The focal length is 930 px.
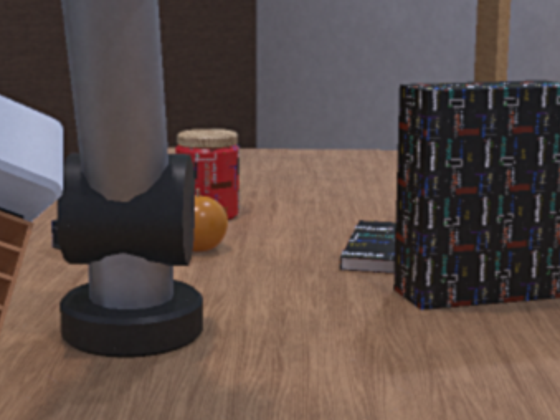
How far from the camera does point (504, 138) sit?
0.91 metres

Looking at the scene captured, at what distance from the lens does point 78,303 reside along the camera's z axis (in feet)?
2.69

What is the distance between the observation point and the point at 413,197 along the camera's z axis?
92.0 cm

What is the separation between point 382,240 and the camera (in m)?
1.12

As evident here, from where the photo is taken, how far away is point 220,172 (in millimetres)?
1242

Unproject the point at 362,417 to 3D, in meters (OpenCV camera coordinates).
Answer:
(0.059, 0.150, 0.691)

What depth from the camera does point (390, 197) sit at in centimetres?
142.6

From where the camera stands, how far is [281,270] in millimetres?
1048

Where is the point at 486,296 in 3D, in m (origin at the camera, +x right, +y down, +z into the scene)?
(0.202, 0.085, 0.940)

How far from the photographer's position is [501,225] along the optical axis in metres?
0.93

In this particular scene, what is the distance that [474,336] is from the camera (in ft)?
2.81
